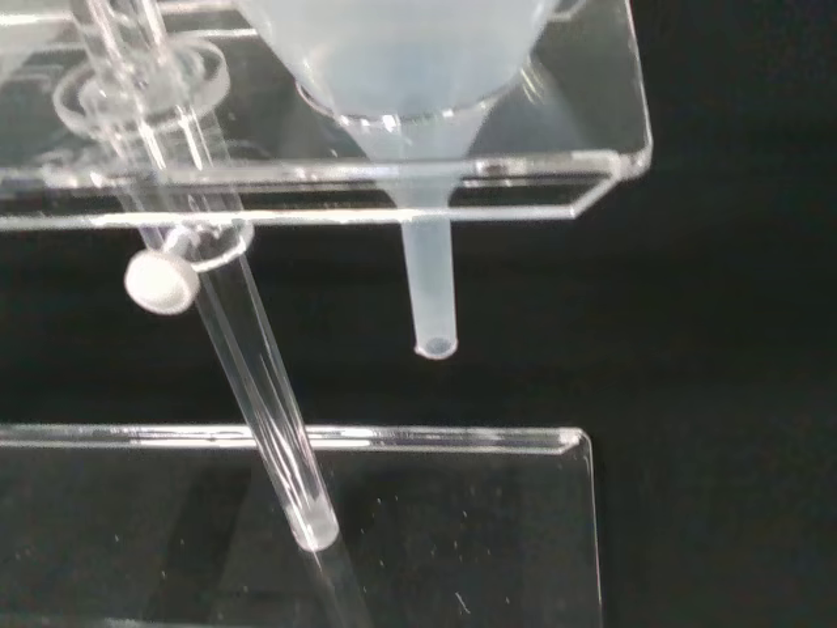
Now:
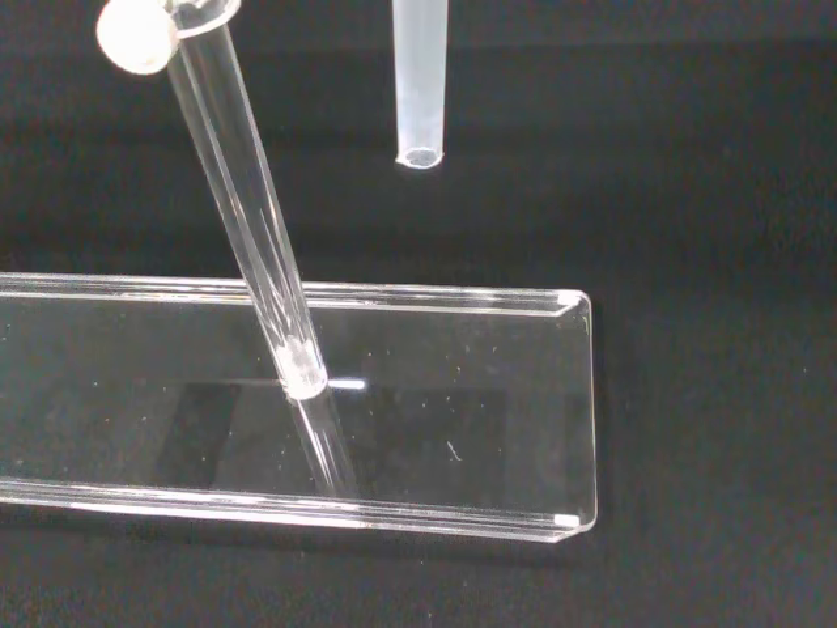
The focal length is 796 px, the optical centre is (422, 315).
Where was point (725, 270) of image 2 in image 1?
[718, 403]
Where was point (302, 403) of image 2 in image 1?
[315, 554]
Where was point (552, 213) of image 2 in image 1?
[550, 347]
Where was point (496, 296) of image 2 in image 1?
[499, 435]
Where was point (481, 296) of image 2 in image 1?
[485, 435]
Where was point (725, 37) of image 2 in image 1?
[707, 164]
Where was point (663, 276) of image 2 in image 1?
[659, 411]
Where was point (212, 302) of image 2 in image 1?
[220, 447]
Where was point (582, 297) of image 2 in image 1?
[582, 435]
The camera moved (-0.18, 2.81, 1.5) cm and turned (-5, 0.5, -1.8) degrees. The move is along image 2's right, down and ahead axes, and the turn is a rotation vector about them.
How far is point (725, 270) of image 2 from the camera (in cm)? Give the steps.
Match in image 1: (718, 403)
Lens distortion: small
Corrected for the turn = (718, 403) rotated by (5, -0.5, 1.8) degrees = (706, 342)
Parallax in y = 342 - 270 = 72 px
Pixels from centre = 342 - 315 = 27 px
Depth = (focal length * move down - pixels from centre * move ahead) / parallax = (796 * 2.81 - 27 * 1.5) / 72 = (2236.76 - 40.5) / 72 = 2196.26 / 72 = 30.5 cm
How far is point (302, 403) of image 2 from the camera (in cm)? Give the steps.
Match in image 1: (315, 554)
Lens distortion: small
Corrected for the turn = (315, 554) rotated by (5, -0.5, 1.8) degrees = (304, 477)
Parallax in y = 477 - 403 = 74 px
Pixels from centre = 477 - 315 = 162 px
Depth = (focal length * move down - pixels from centre * move ahead) / parallax = (796 * 2.81 - 162 * 1.5) / 74 = (2236.76 - 243) / 74 = 1993.76 / 74 = 26.9 cm
